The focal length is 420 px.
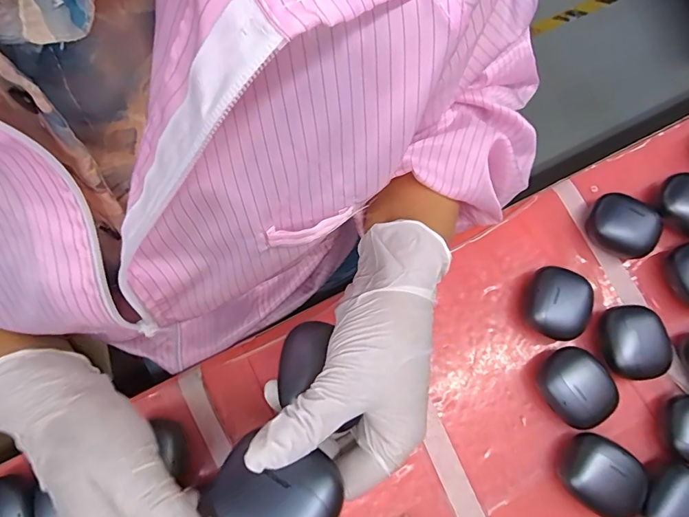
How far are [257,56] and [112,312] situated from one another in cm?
15.5

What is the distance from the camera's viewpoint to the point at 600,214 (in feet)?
1.195

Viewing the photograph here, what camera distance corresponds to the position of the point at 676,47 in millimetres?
1634

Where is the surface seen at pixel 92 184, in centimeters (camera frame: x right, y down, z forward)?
(-11.0, -3.2, 18.5)

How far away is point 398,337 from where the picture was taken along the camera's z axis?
0.200 metres

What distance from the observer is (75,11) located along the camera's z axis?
0.121m

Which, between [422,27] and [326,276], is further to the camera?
[326,276]

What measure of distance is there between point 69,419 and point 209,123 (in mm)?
168

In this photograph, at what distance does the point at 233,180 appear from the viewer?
0.579 ft

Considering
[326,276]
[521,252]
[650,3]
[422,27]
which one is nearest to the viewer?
[422,27]

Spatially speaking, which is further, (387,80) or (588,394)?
(588,394)

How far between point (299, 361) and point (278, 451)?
0.054 metres

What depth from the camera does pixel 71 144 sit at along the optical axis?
0.553ft

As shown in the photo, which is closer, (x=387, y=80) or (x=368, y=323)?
(x=387, y=80)

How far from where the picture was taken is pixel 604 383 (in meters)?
0.317

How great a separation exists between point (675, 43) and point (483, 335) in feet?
6.393

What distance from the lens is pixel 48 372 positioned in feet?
0.735

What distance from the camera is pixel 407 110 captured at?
0.550 feet

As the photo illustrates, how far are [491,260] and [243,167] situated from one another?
267 millimetres

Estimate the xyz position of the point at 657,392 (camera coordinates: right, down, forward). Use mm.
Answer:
(254, 109, 342)

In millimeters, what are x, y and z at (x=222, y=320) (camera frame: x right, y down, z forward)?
(-109, 55, 376)

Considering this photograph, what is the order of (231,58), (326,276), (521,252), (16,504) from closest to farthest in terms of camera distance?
(231,58), (16,504), (521,252), (326,276)

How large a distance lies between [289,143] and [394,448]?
0.149 metres
